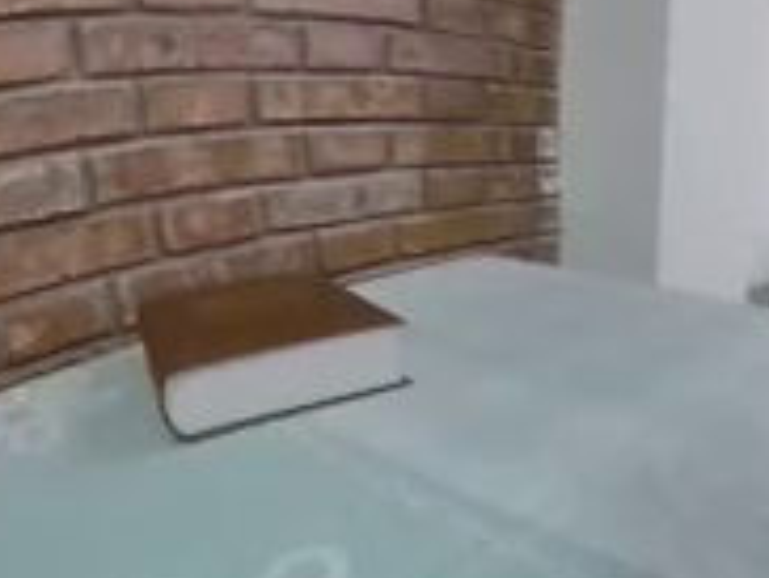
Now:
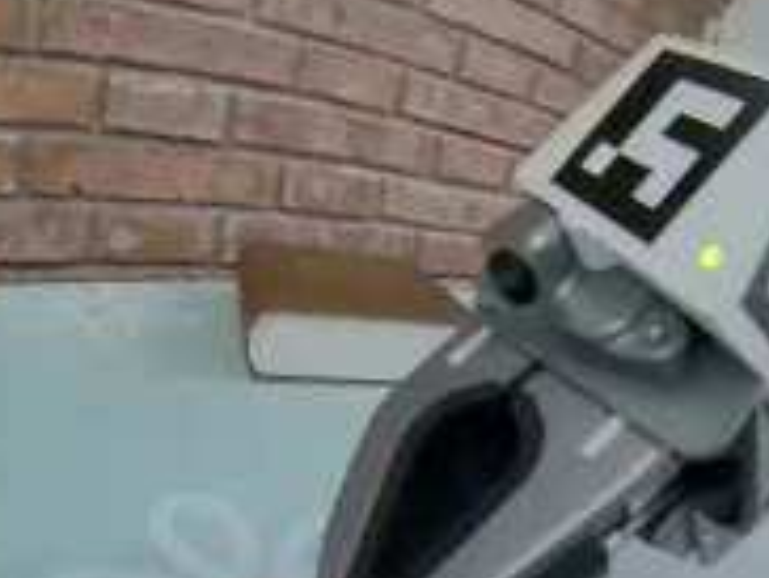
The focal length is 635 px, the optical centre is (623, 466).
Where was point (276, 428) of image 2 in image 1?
[214, 488]
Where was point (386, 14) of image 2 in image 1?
[213, 27]
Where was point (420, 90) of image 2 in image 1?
[271, 92]
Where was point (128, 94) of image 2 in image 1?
out of view
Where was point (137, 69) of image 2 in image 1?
out of view
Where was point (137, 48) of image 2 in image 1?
out of view
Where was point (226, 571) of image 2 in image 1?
out of view
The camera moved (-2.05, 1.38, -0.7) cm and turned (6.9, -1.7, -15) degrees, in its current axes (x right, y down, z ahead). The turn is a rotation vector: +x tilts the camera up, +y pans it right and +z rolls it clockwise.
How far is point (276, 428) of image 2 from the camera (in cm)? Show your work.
In image 1: (214, 488)
Lens distortion: too large to triangulate
Depth ≈ 31.2 cm
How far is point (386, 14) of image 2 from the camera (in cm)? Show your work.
In image 1: (213, 27)
Lens distortion: too large to triangulate
Depth ≈ 54.8 cm
